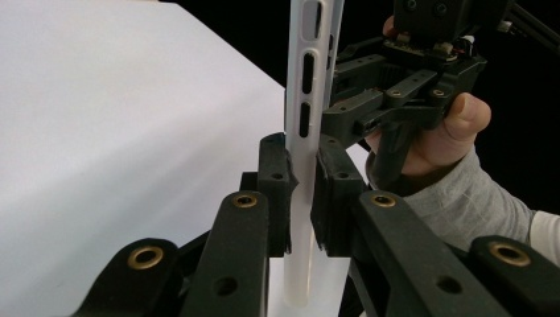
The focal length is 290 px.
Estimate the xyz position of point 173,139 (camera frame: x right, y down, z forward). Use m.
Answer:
(-0.119, -0.022, 0.323)

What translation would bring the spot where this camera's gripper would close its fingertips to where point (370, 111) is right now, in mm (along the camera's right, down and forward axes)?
(44, -30, 58)

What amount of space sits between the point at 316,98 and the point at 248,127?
1.072 ft

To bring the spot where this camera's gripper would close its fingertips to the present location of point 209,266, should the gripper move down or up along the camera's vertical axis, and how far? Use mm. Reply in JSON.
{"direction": "down", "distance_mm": 19}

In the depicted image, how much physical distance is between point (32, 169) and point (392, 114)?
0.879 feet

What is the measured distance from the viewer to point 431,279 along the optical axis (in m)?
0.051

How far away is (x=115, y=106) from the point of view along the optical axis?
1.011 feet

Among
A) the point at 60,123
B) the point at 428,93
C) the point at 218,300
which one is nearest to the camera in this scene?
the point at 218,300

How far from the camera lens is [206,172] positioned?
1.039 feet

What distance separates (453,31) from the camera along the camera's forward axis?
0.669 feet

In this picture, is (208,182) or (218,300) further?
(208,182)

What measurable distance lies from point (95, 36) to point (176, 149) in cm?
19.9

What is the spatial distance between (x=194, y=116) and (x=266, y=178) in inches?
12.09

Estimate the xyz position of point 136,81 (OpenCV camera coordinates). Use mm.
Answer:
(-176, -95, 352)

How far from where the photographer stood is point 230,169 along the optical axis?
13.34 inches

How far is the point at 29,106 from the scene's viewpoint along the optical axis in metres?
0.255

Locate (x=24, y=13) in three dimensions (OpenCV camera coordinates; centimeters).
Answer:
(-29.1, -16.5, 32.5)

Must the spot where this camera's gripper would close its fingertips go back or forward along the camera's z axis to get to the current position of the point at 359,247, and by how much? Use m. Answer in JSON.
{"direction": "back", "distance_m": 0.031}

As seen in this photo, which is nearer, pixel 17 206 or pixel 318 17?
pixel 318 17

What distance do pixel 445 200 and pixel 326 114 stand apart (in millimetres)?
176

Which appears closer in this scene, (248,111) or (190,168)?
(190,168)

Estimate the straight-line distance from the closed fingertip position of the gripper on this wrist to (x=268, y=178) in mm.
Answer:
30

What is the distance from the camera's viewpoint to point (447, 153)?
0.235 metres

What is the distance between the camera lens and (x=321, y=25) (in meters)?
0.084

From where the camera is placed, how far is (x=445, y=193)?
10.29 inches

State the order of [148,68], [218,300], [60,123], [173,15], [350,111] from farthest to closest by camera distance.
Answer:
[173,15] → [148,68] → [60,123] → [350,111] → [218,300]

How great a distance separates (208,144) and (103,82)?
134 millimetres
